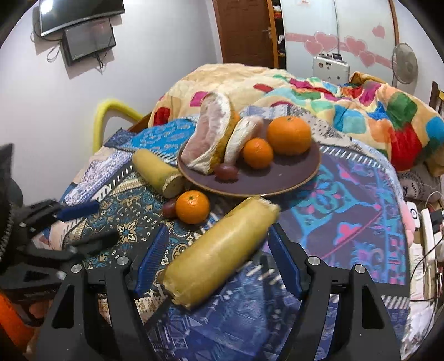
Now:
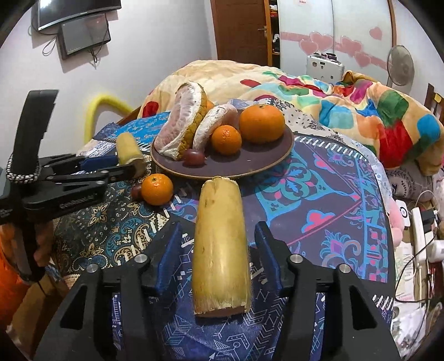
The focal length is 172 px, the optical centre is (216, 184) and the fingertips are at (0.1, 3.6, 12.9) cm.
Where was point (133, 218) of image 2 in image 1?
[168, 238]
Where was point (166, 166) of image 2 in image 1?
[199, 182]
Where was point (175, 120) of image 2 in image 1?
[204, 133]
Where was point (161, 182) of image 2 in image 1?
[199, 201]
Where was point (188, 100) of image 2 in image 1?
[217, 111]
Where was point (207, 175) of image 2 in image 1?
[245, 193]
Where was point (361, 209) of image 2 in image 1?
[382, 219]
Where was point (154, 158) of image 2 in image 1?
[184, 173]
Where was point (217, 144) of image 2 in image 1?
[249, 158]
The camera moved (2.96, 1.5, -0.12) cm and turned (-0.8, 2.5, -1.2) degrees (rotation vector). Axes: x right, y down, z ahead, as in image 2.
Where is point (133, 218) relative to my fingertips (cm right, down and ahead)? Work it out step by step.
In image 1: (168, 238)
Lens distortion: too large to triangulate
Estimated depth ≈ 16.1 cm
Right of the camera ≈ -8.6 cm
Down from the camera ≈ 3.6 cm
Offset = (right, down, depth) - fingertips = (-8.6, 3.6, 16.1) - (0.1, 3.6, 12.9) = (-8.7, 0.0, 3.2) cm
Between the fingers? no
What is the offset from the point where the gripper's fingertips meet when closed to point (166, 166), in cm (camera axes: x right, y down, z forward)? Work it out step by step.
In image 1: (199, 182)
Lens distortion: too large to triangulate
Estimated depth ≈ 18.5 cm
Right of the camera ≈ -5.6 cm
Down from the camera ≈ -2.0 cm
Offset = (right, down, depth) - fingertips = (-5.6, -2.0, 18.5) - (0.1, 3.6, 12.9) = (-5.7, -5.6, 5.6) cm
Between the fingers? no
